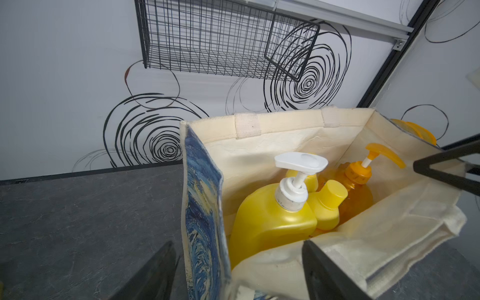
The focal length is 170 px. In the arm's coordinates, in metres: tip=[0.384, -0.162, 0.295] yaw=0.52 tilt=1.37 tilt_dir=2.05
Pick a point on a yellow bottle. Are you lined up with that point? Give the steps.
Yellow bottle: pixel (267, 223)
Going straight down, the gripper lands at: (234, 257)
Error right in the image: about 0.050 m
Error up in the image: about 0.063 m
Image right, in the arm's axes = (cos(yaw), sin(yaw)) = (cos(0.52), sin(0.52)) = (0.868, 0.497)
Image up, in the arm's axes = (-sin(yaw), cos(yaw)) = (-0.497, 0.868)
Move = error right * image right + error up * image up = 0.050 * (0.868, 0.497) + 0.063 * (-0.497, 0.868) = (0.012, 0.080) m
Goal = tip + move = (0.384, -0.162) + (0.012, 0.080) = (0.396, -0.082) m
Distance to move = sqrt(0.012^2 + 0.080^2) = 0.081 m
Lined up (within 0.02 m)? 0.081 >= 0.02, so no
